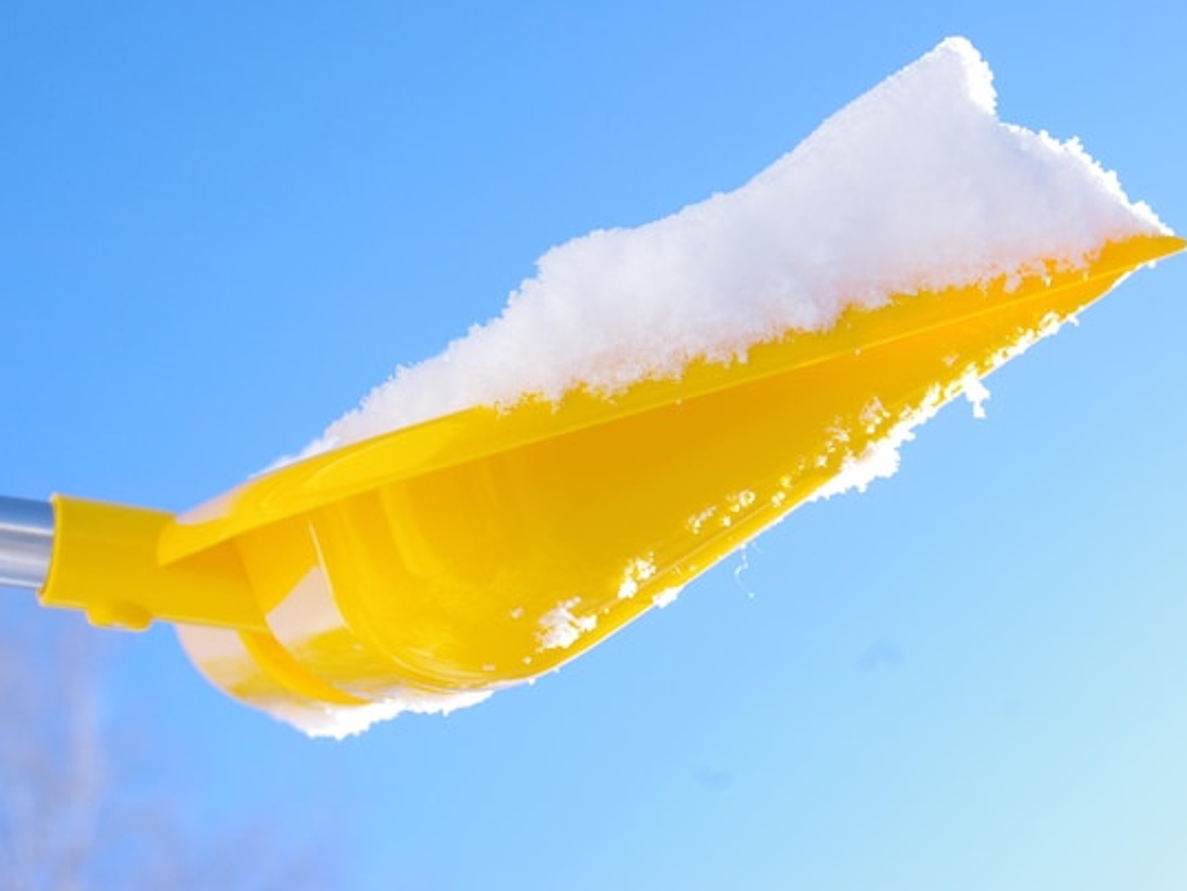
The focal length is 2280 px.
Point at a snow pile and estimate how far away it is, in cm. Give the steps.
Position in the image: (786, 250)
Endpoints: (316, 448), (1077, 144)
Span in pixels = sqrt((1077 - 316)**2 + (448 - 144)**2) = 819 px
Actual span ~ 27.0 cm
Distance = focal length * actual span / span in pixels = 2280 * 27.0 / 819 = 75.2 cm
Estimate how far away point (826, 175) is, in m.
0.757
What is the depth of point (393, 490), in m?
0.769
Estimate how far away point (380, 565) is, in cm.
77.8
